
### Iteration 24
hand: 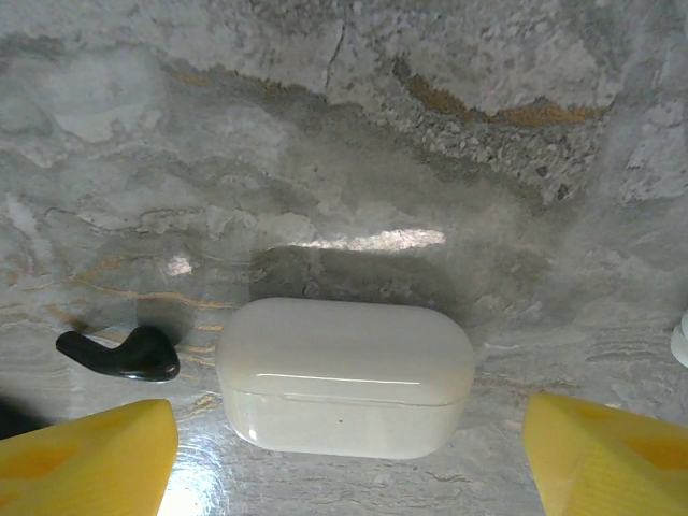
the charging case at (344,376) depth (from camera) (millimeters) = 88

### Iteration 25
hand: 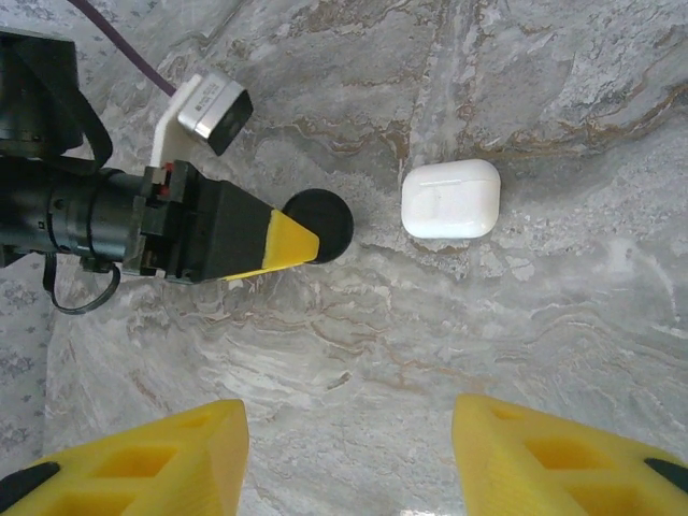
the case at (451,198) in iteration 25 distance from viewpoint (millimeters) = 237
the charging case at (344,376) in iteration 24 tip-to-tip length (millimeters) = 56
